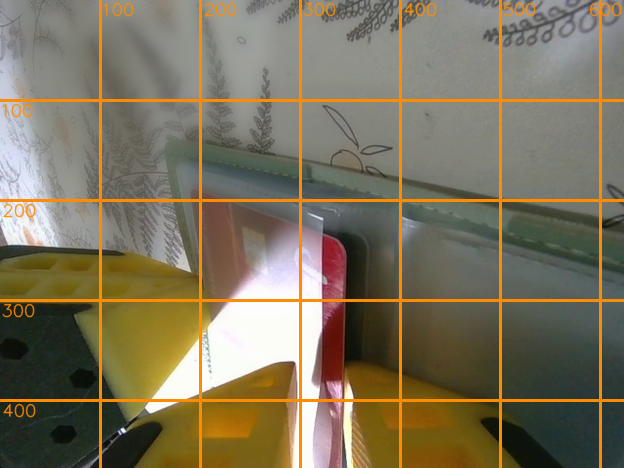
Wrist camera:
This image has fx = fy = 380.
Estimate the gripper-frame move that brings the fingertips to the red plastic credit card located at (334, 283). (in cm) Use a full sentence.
Your fingertips get to the red plastic credit card located at (334, 283) if you move the hand 0.3 cm right, 2.8 cm up and 0.1 cm back.
